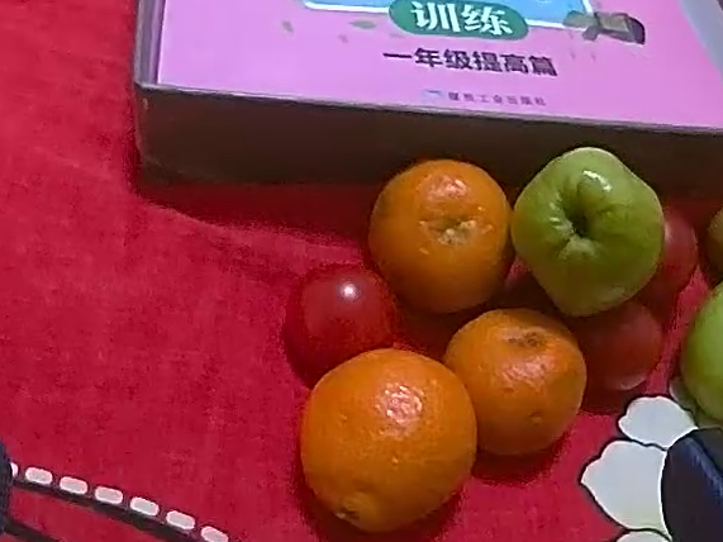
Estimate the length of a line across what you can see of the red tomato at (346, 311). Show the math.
Real size ~ 3.0 cm
Edge pixels: (285, 342), (389, 290)
Apparent size = sqrt((389 - 285)**2 + (342 - 290)**2) = 116 px
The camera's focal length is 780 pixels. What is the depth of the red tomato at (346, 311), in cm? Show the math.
Depth = focal length * real size / apparent size = 780 * 3.0 / 116 = 20.2 cm
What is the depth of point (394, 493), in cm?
16.2
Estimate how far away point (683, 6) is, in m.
0.306
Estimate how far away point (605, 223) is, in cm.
17.7
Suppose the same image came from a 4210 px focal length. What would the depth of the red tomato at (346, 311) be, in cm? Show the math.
Depth = focal length * real size / apparent size = 4210 * 3.0 / 116 = 108.9 cm
